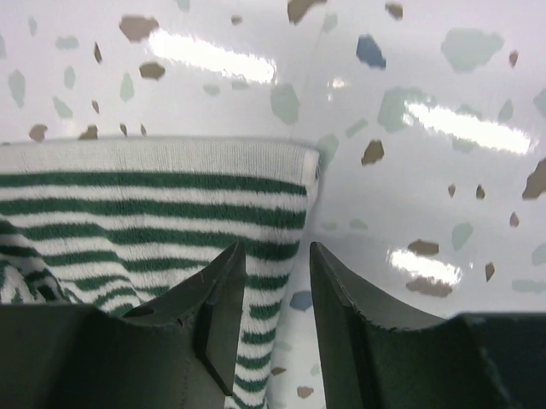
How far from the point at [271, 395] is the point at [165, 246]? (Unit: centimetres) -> 11.4 cm.
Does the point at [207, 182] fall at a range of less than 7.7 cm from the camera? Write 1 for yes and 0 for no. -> 0
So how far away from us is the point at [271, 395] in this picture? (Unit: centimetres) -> 20.8 cm.
